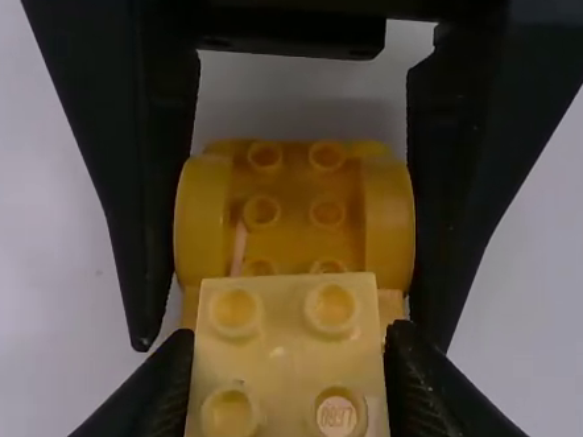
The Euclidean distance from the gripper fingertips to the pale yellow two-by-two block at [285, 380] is 6 millimetres.
